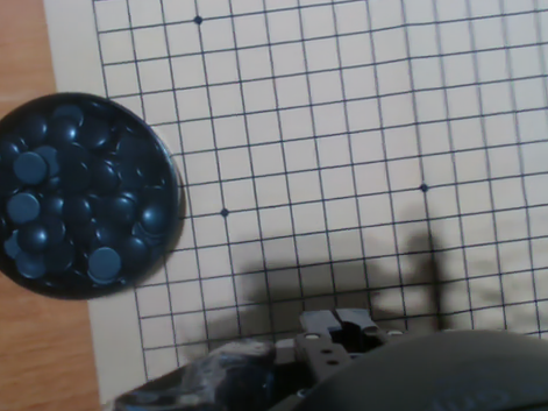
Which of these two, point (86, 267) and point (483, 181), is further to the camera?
point (483, 181)

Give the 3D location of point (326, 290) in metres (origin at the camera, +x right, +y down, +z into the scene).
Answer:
(0.037, 0.061, 0.380)

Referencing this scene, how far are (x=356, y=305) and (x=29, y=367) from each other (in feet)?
0.786

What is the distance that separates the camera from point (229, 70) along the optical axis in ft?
1.218

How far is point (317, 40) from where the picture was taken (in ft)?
1.225

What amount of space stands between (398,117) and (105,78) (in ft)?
0.685

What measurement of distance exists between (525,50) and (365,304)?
0.688 ft

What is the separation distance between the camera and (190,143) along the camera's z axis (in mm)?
372

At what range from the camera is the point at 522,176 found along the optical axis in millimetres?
384

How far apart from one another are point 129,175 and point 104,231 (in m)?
0.040

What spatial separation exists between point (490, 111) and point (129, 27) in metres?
0.260

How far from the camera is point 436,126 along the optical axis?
0.379m

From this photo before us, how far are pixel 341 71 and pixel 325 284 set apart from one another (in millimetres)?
151

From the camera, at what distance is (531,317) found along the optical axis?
388mm

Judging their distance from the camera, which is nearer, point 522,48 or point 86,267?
point 86,267

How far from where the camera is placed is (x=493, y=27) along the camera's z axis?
379mm

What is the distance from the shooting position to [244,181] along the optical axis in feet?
1.229

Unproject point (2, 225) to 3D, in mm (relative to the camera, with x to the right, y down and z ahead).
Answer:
(-174, 13, 330)

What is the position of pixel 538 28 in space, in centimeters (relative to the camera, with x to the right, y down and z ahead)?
(18.4, -12.3, 38.1)

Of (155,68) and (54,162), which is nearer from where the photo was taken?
(54,162)

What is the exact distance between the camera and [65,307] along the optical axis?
372 millimetres
